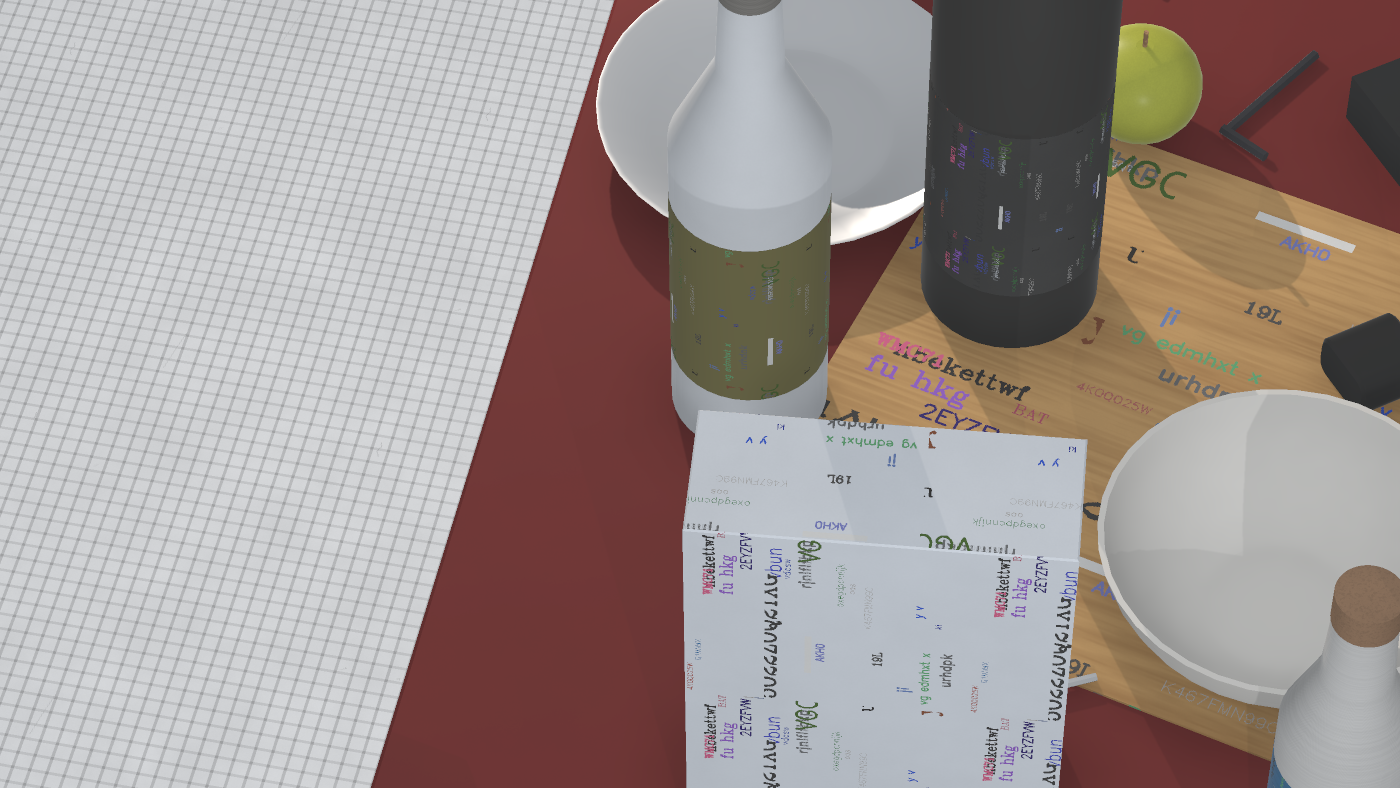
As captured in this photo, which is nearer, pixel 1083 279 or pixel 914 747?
pixel 914 747

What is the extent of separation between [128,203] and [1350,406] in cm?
150.3

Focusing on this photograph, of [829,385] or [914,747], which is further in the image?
[829,385]

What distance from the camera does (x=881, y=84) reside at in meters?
2.476

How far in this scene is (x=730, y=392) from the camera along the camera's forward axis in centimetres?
229.8

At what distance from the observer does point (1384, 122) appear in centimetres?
242.6

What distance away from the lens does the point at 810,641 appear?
2075 mm

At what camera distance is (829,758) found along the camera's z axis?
2.144 m

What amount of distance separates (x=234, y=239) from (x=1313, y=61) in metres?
1.258

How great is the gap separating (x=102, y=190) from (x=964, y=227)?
1.398m

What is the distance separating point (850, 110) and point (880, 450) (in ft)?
1.481

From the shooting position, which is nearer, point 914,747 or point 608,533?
point 914,747

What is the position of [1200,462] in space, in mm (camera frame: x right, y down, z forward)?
(238, 33, 2287)

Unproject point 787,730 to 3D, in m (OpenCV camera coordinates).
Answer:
(0.039, 0.149, 2.130)

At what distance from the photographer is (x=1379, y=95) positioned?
243.4 centimetres

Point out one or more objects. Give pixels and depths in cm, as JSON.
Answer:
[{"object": "box", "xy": [877, 604], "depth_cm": 204.9}, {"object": "bowl", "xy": [1249, 532], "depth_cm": 229.3}]

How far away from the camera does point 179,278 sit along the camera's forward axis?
3.533 meters

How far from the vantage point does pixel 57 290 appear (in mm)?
3527
